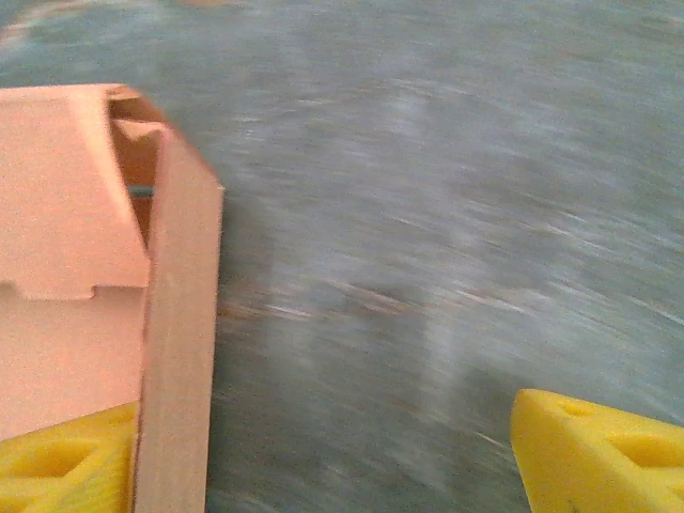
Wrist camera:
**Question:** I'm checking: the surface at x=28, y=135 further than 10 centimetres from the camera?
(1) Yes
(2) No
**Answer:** (2) No

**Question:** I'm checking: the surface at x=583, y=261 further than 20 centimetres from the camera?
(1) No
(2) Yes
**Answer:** (1) No

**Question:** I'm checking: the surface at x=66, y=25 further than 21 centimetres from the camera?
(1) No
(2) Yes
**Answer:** (1) No

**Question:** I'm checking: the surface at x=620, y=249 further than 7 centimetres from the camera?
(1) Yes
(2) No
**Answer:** (1) Yes

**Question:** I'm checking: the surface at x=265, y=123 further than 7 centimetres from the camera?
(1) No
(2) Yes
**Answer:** (2) Yes

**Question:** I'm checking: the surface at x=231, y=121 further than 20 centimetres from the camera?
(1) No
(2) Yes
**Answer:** (1) No

